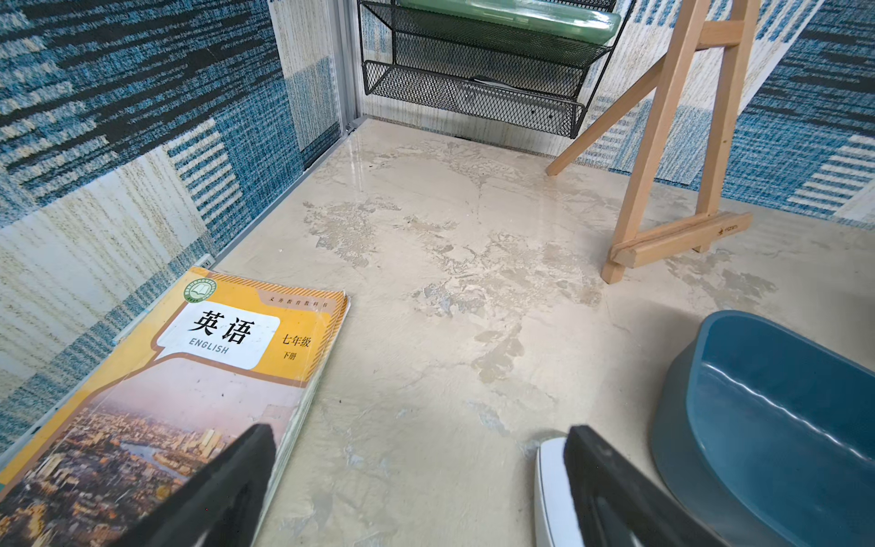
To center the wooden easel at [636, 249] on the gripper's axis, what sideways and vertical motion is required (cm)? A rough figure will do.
right 22 and down 4
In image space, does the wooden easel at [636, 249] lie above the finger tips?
yes
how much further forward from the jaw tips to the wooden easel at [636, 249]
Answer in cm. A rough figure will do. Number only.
22
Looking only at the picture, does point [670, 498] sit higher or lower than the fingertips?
lower
